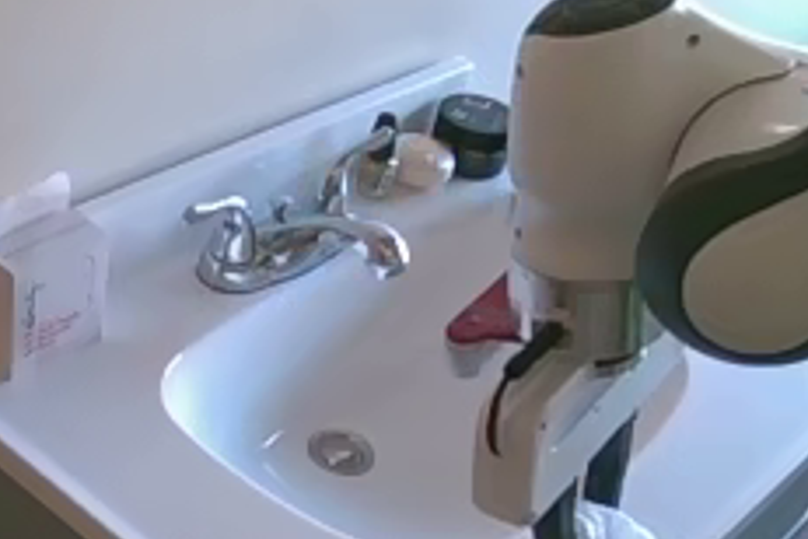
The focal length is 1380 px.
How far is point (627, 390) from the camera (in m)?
0.78
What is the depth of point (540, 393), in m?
0.71
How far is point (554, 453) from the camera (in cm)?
73.0
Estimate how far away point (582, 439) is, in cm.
75.4
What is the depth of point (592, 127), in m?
0.64
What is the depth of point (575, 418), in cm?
74.3
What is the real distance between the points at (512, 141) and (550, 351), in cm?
10.9
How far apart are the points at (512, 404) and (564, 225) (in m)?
0.09
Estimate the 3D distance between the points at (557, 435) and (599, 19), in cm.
21.3
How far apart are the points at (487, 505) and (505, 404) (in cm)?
6.5
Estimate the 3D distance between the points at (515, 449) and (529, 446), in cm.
0.8
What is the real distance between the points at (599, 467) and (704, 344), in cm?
24.7
